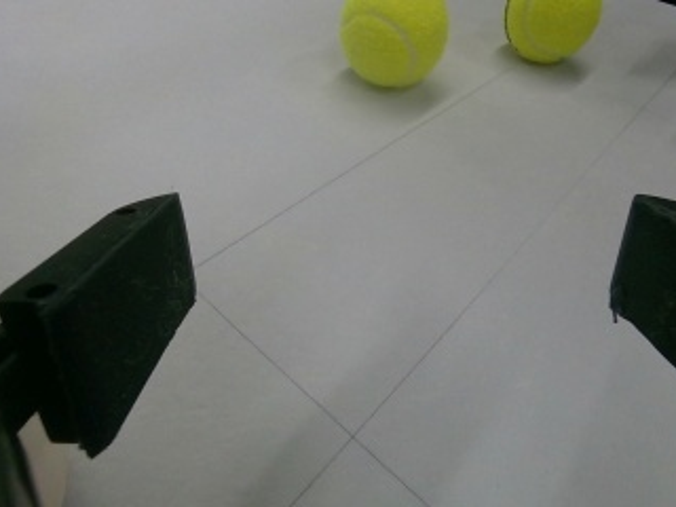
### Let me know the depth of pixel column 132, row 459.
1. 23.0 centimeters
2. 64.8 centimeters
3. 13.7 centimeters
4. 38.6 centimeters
3.

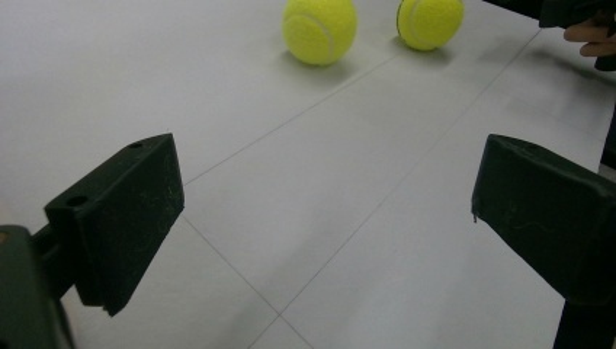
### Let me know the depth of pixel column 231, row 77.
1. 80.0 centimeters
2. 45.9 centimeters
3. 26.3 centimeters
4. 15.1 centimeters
3.

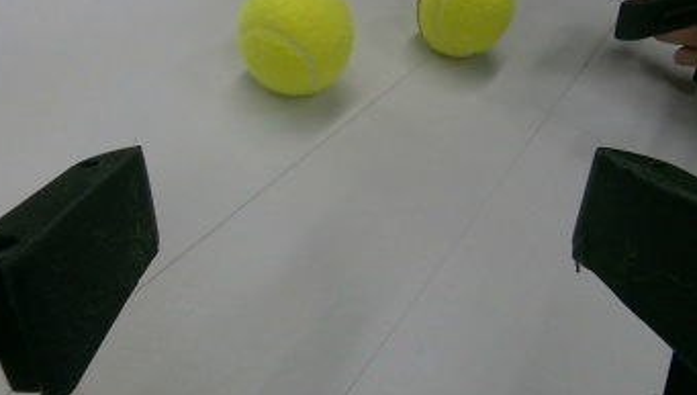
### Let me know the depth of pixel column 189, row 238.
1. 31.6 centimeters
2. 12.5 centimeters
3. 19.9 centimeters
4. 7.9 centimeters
3.

